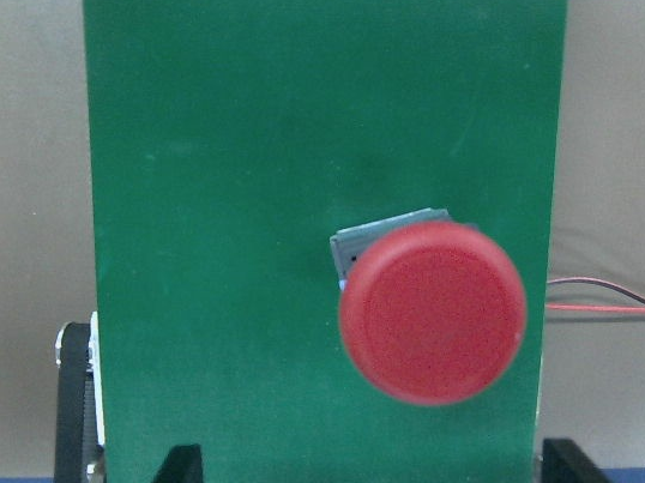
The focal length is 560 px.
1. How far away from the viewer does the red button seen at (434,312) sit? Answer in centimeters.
I'd estimate 13.6 cm.
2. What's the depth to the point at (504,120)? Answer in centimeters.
Somewhere near 17.7 cm.
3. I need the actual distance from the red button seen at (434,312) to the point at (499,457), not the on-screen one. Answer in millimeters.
Somewhere around 89 mm.
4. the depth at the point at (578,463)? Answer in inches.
Roughly 5.0 in from the viewpoint.
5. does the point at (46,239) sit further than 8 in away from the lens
Yes
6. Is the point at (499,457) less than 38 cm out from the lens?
Yes
